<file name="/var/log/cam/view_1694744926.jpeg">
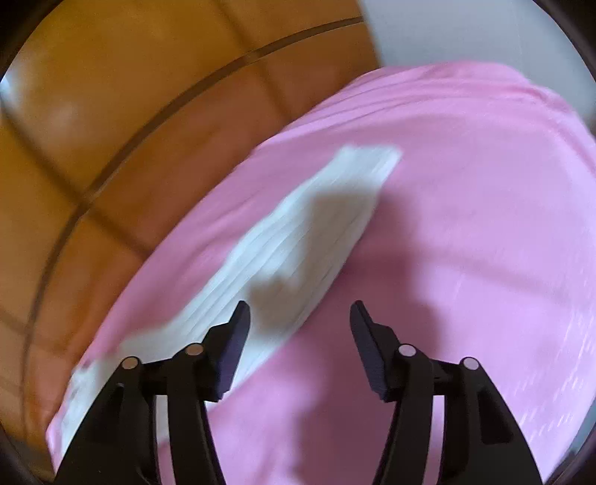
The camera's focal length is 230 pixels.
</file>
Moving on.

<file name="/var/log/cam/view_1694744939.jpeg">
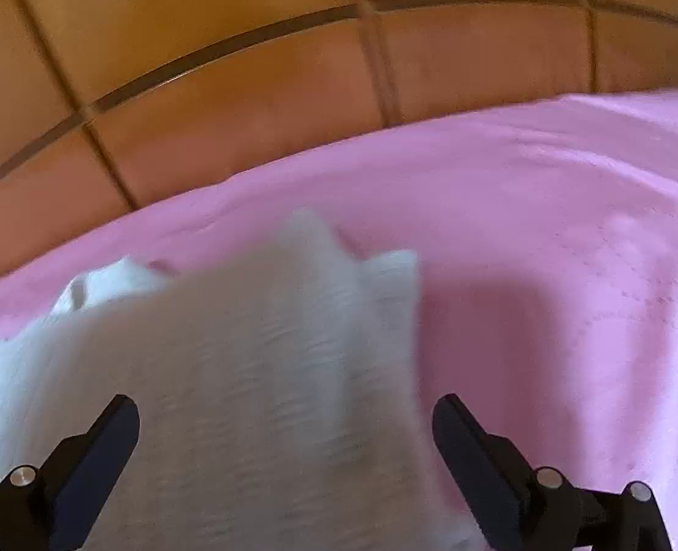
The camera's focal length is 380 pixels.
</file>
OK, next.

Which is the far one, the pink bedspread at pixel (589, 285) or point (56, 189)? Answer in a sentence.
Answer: Point (56, 189) is the farther one.
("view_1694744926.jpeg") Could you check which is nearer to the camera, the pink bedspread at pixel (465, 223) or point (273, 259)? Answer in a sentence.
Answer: Pretty sure it's the pink bedspread at pixel (465, 223).
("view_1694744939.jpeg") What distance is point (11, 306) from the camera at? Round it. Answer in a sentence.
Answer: I'd say 36 cm.
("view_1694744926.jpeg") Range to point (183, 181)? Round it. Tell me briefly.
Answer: Around 34 cm.
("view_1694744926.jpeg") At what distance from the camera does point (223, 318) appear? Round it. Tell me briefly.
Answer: About 21 cm.
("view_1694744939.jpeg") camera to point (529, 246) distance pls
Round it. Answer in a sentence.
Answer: The depth is 24 cm.
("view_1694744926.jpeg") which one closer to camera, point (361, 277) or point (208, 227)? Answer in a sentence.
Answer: Point (361, 277) is nearer the lens.
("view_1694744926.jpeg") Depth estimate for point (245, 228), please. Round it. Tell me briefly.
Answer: Depth: 28 cm.
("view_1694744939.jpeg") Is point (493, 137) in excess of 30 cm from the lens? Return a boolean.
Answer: true
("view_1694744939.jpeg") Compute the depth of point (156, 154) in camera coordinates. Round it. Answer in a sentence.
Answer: Point (156, 154) sits about 43 cm away.
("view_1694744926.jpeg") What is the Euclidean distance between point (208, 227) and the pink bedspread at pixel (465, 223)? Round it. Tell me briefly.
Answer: Estimated: 32 cm.
